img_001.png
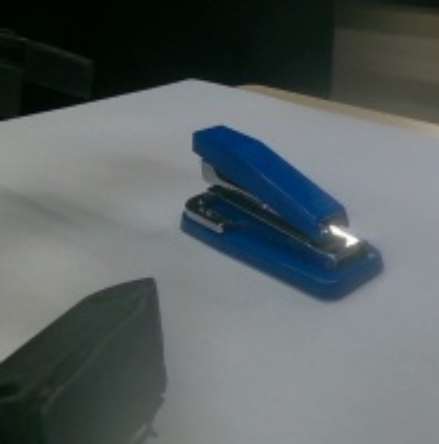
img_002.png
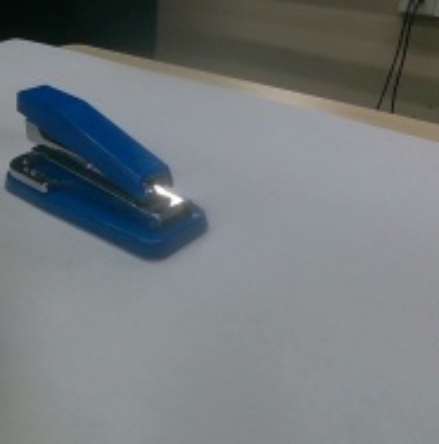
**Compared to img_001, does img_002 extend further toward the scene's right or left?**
right

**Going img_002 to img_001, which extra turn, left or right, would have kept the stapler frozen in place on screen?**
right

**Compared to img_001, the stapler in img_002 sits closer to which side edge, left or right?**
left

